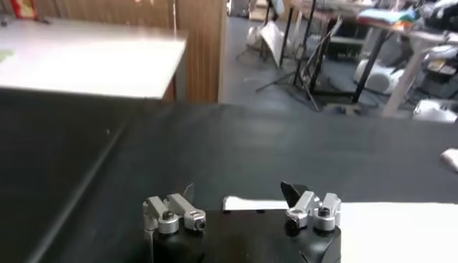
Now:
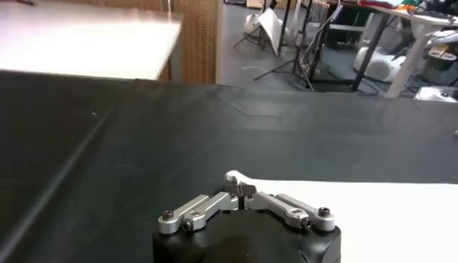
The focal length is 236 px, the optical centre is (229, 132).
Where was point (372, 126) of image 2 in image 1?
[364, 145]
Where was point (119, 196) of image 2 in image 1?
[132, 210]
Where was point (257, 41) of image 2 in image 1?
[259, 53]
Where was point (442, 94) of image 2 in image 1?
[441, 107]
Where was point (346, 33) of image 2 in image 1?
[347, 46]
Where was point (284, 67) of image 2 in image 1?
[285, 79]
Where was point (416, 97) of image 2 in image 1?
[416, 110]
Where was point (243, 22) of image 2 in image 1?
[246, 34]
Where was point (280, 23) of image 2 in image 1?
[282, 36]
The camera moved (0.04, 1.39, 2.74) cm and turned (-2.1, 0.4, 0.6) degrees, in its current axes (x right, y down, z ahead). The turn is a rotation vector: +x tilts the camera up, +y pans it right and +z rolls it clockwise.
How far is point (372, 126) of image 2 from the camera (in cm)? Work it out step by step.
In image 1: (364, 145)
Lens distortion: small
Corrected for the turn = (364, 145) rotated by (2.1, -0.4, -0.6) degrees = (362, 135)
Disparity in x = 362 - 372 = -10 px
Pixels from centre = 362 - 229 = 133 px
Depth = (focal length * move right - pixels from centre * move ahead) / disparity = (236 * 0.04 - 133 * 2.74) / (-10) = (9.44 - 364.42) / (-10) = -354.98 / (-10) = 35.5 cm
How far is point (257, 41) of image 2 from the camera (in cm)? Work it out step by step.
In image 1: (259, 53)
Lens distortion: small
Corrected for the turn = (259, 53) rotated by (2.1, -0.4, -0.6) degrees = (257, 43)
Disparity in y = 43 - 41 = 2 px, too small to triangulate
Depth by eye ~ 332.1 cm
